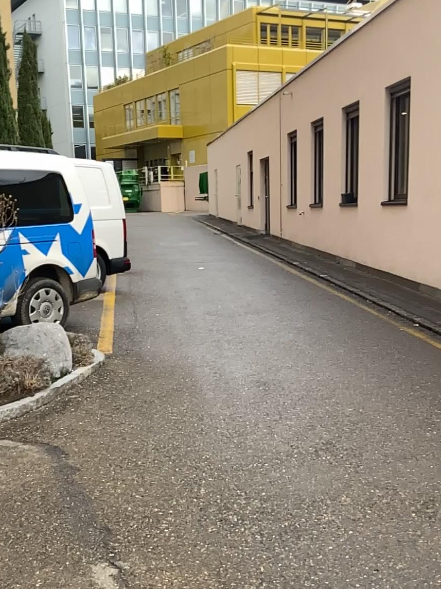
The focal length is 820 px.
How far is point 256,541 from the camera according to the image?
3.52 metres

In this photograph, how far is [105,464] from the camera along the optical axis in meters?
4.45

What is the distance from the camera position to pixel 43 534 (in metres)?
3.57

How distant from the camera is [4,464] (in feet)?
14.6

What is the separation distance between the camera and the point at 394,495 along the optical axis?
4072 millimetres

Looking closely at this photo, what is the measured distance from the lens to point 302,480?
14.0 ft

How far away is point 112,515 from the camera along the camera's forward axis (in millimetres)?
3784

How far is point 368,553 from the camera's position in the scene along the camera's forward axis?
3.43 meters
